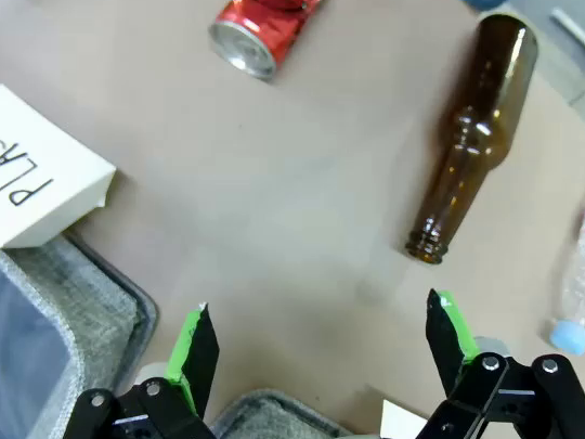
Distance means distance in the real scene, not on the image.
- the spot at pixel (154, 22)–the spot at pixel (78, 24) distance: 73 millimeters
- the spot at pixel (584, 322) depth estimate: 231 millimeters
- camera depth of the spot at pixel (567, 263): 240 millimeters
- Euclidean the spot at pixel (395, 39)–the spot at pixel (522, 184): 140 millimeters
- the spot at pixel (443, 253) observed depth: 233 millimeters
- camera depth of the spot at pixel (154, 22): 272 millimeters
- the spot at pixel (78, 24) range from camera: 272 millimeters
